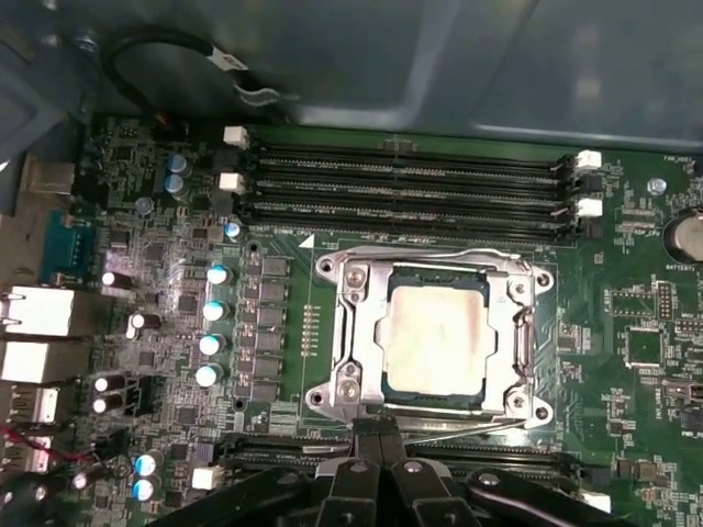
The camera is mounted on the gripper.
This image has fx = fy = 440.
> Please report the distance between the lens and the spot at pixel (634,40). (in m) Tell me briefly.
Looks like 0.130 m.
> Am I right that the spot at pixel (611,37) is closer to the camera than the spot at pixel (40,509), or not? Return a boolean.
True
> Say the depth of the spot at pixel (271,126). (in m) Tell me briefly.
0.196 m, roughly.
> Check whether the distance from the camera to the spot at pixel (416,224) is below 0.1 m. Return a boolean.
False
